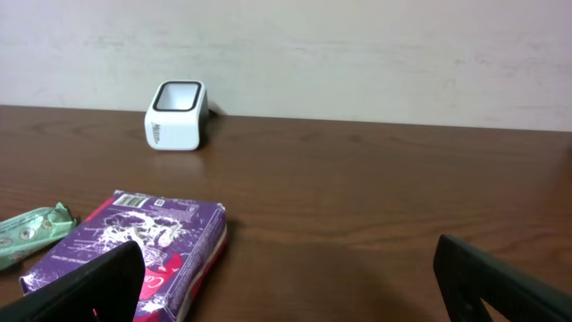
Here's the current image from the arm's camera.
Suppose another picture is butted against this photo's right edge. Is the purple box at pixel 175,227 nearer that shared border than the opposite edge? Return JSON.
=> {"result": "no"}
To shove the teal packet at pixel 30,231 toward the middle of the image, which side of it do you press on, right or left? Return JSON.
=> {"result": "left"}
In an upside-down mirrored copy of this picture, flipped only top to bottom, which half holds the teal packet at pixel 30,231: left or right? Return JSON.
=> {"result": "left"}
